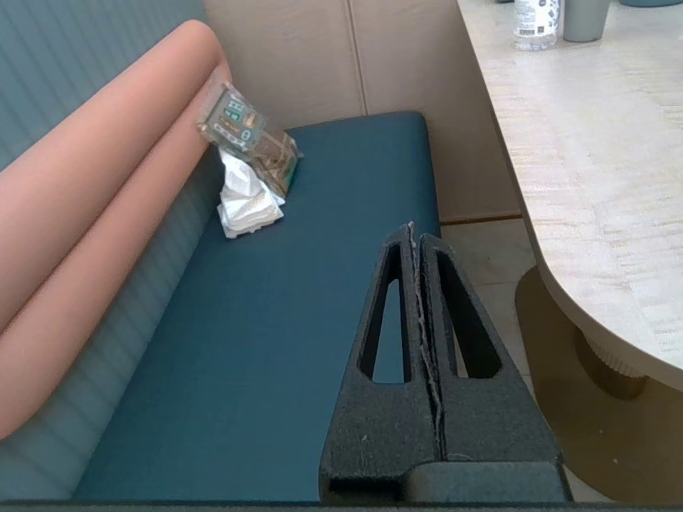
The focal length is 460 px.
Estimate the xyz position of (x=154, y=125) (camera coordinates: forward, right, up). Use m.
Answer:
(0.878, -0.345, 0.244)

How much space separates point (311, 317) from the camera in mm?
823

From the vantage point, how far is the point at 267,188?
1098 mm

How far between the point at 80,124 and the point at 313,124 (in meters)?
0.840

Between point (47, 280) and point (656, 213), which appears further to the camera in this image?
point (47, 280)

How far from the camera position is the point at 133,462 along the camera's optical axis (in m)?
0.670

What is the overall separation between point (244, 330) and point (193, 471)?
0.840ft

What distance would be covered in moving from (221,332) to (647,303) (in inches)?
27.04

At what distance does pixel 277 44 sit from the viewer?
1379 millimetres

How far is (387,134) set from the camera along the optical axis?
51.97 inches

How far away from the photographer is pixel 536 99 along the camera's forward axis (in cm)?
60.1

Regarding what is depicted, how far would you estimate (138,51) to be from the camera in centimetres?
93.6

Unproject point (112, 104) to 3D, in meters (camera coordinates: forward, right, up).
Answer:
(0.792, -0.381, 0.253)

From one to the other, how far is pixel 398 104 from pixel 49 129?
3.400ft

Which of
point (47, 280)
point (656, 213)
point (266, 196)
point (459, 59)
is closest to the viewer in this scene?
point (656, 213)

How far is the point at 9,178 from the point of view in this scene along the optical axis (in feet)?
1.998

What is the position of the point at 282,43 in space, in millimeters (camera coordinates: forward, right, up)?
(1375, -173, 631)

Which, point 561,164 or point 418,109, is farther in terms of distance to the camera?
point 418,109

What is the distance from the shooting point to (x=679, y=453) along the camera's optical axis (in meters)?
0.899

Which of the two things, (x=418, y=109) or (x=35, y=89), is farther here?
(x=418, y=109)

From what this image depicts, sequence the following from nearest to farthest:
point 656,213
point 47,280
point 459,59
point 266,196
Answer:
point 656,213, point 47,280, point 266,196, point 459,59

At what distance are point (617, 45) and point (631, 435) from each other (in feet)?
2.593

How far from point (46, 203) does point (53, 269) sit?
0.090 metres
